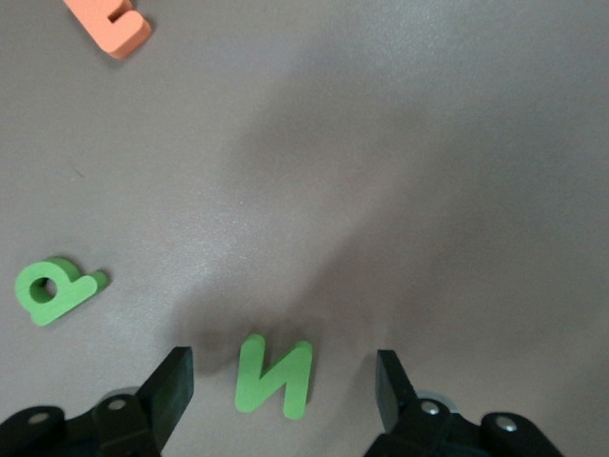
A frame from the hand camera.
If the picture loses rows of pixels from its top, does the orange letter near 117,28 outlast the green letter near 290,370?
no
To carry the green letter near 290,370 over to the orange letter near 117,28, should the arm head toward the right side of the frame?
no
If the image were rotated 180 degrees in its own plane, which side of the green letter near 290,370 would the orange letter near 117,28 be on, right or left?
right
